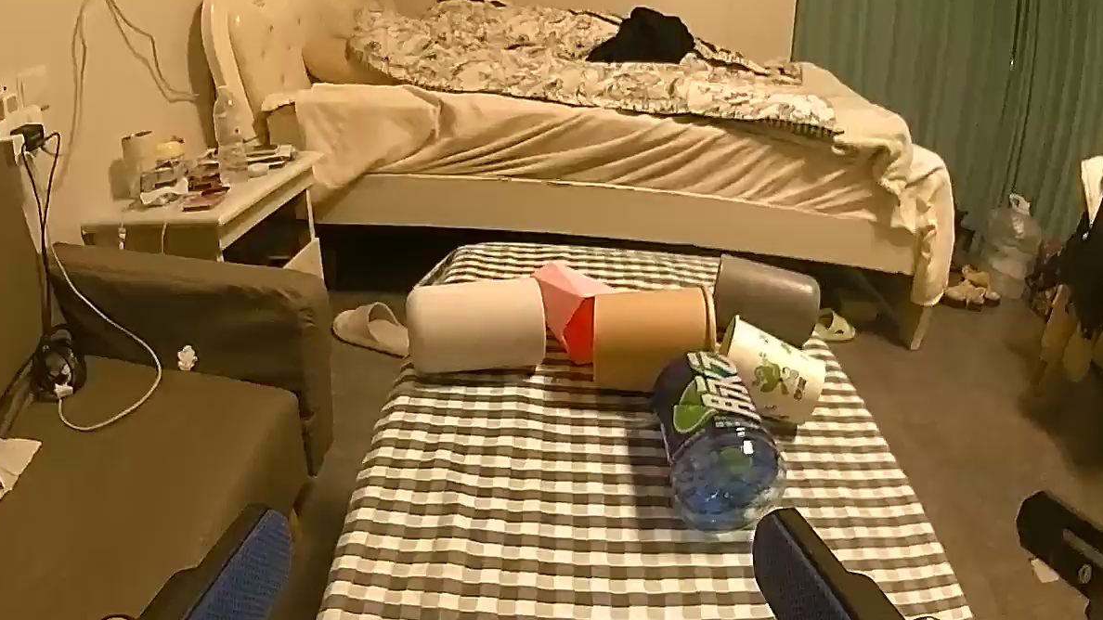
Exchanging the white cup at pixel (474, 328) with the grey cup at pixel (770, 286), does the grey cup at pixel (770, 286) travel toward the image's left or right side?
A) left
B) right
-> A)
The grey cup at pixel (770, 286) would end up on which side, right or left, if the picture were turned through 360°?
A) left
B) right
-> B)
